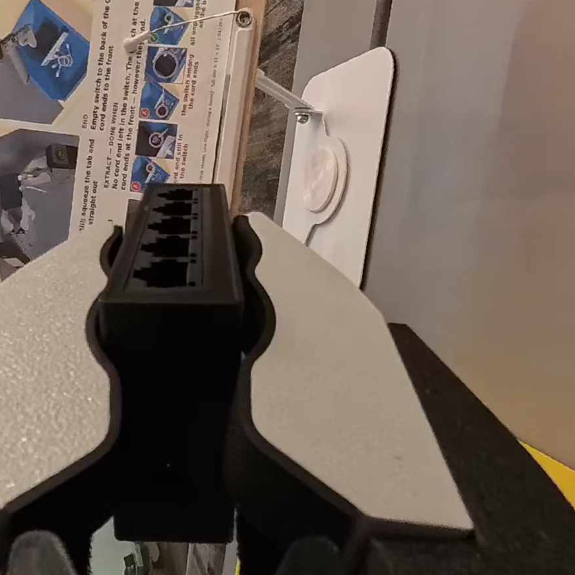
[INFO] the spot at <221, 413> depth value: 0.09 m
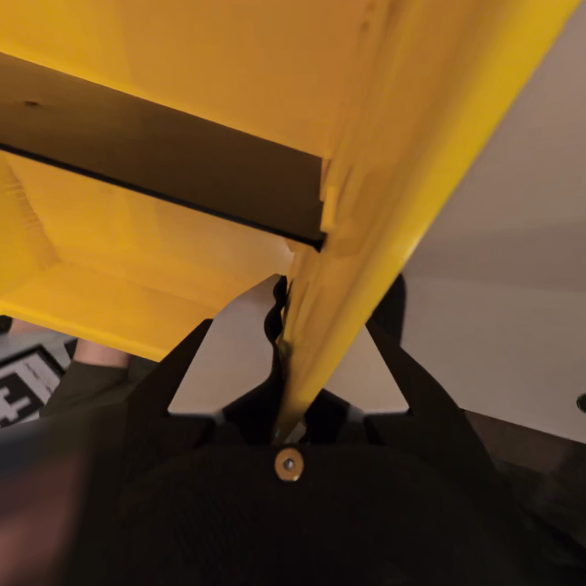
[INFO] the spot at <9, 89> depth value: 0.08 m
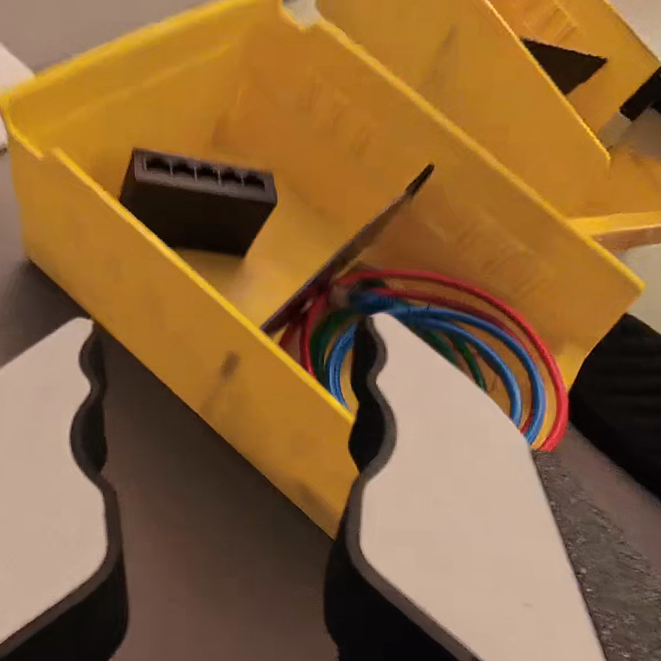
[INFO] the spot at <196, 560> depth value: 0.28 m
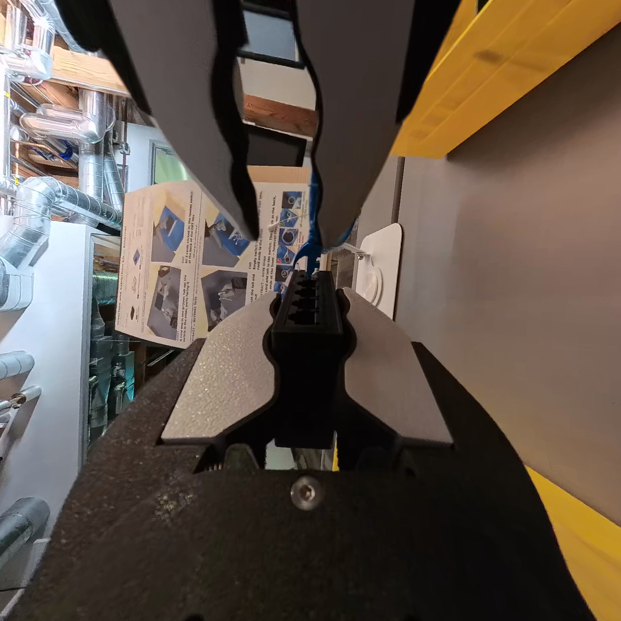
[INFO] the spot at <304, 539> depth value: 0.04 m
